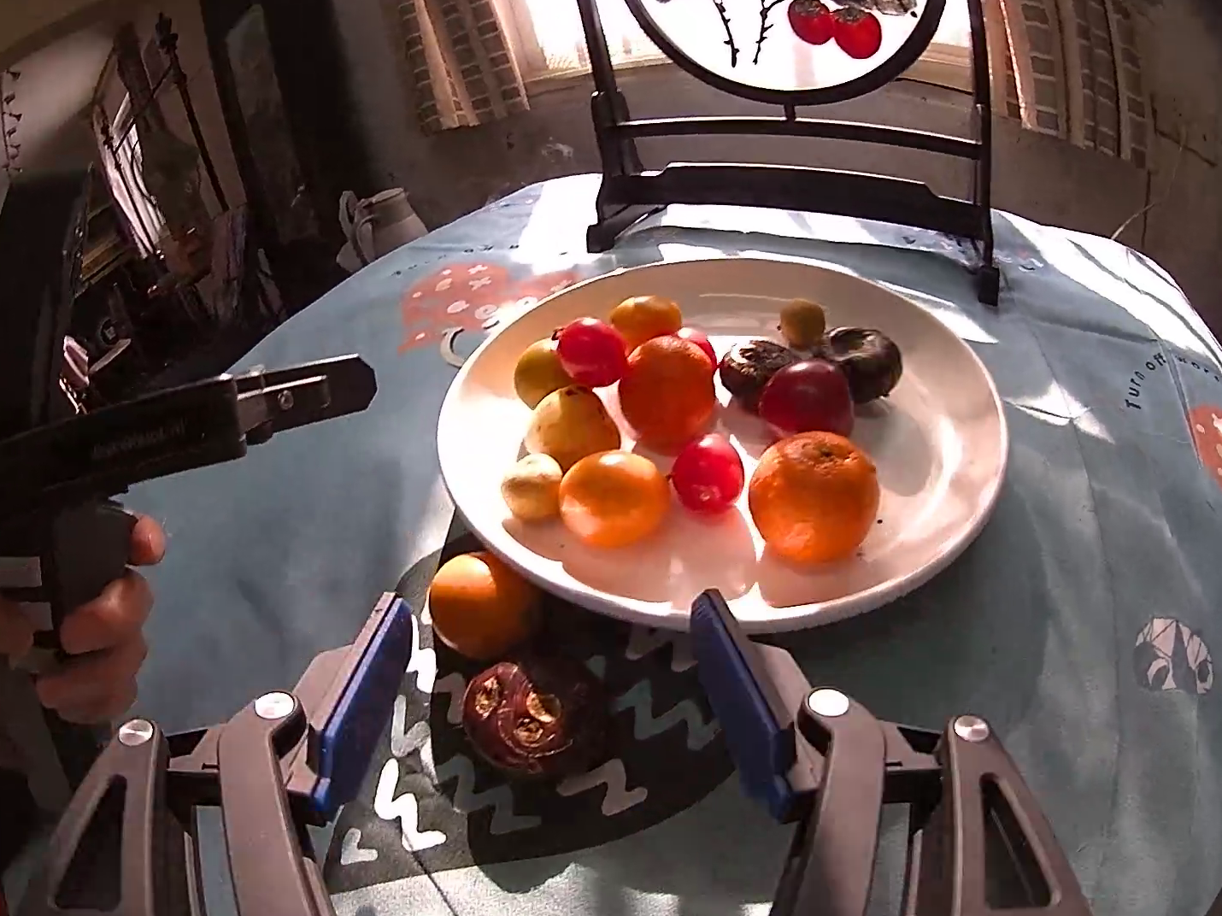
The distance separating the dark fruit at (532,717) and the plate at (947,456) is roughly 19.0 centimetres.
For the orange, the width is 3.6 centimetres.
The distance between the lens and the dark fruit is 13.8 centimetres.
